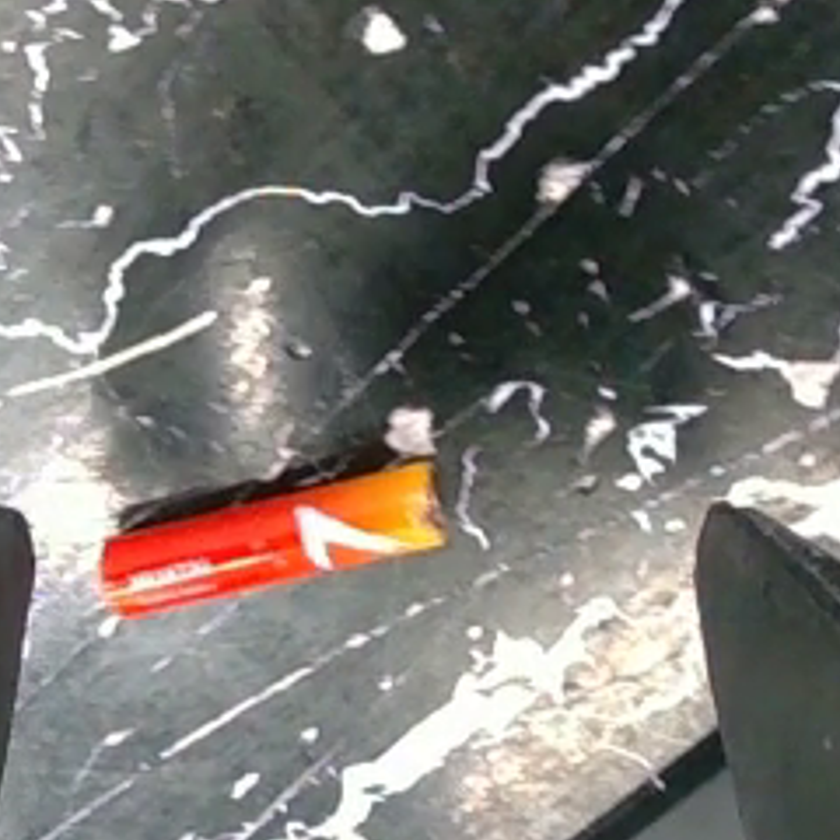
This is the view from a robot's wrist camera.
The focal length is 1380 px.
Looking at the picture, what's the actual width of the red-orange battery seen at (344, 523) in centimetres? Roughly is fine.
1cm
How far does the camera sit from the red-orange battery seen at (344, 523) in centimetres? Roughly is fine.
17cm
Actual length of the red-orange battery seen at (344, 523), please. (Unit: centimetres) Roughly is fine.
4cm
